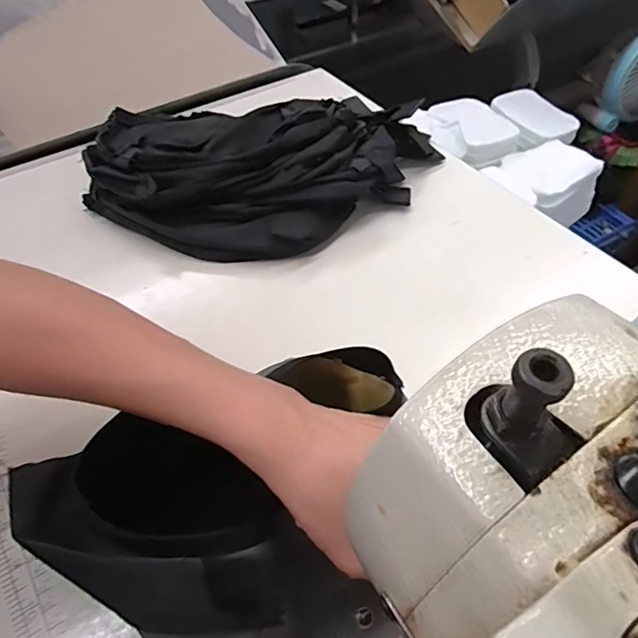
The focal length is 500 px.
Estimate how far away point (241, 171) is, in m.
0.459
